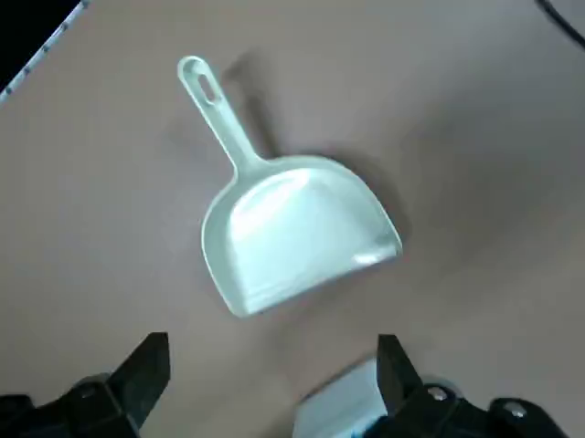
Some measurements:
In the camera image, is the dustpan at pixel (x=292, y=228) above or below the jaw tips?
Above.
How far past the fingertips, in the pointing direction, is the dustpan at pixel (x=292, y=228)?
0.305 meters.
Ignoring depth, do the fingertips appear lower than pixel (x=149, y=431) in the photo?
No.
